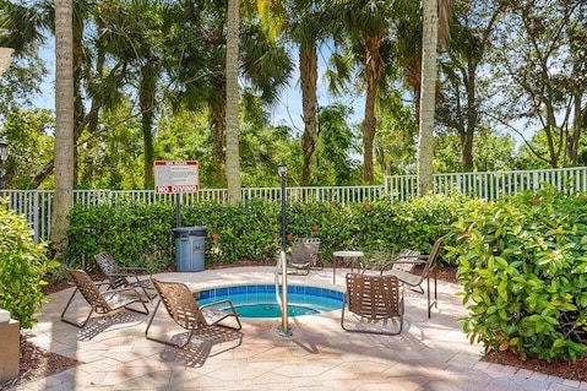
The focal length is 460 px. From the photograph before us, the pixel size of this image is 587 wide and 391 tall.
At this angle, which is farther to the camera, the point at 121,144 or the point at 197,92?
the point at 121,144

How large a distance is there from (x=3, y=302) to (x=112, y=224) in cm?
465

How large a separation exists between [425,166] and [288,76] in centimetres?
603

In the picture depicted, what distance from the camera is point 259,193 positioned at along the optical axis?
11420 millimetres

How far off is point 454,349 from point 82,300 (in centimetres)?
510

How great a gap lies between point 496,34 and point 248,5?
8.65 meters

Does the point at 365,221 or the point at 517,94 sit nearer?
the point at 365,221

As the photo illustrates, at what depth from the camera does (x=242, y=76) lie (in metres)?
14.0

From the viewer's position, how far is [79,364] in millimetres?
3975

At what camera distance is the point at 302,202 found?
10.7 m

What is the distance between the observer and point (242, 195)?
10.7m

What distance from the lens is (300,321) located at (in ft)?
17.7

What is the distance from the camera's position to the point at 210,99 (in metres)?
13.5

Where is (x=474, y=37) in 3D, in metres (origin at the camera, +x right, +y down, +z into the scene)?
(5.57, -4.88, 14.18)

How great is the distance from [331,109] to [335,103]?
648 mm

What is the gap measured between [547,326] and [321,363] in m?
1.83

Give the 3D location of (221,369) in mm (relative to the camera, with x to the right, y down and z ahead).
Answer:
(-617, 1474, 3892)

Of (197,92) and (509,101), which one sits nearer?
(197,92)

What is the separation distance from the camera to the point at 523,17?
14189 millimetres

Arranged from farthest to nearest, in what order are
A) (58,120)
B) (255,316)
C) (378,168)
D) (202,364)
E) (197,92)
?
(378,168), (197,92), (58,120), (255,316), (202,364)

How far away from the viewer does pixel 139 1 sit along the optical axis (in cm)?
1170

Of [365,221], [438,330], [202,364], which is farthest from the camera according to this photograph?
[365,221]

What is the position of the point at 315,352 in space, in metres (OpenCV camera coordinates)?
(0.20, 1.48, 4.37)
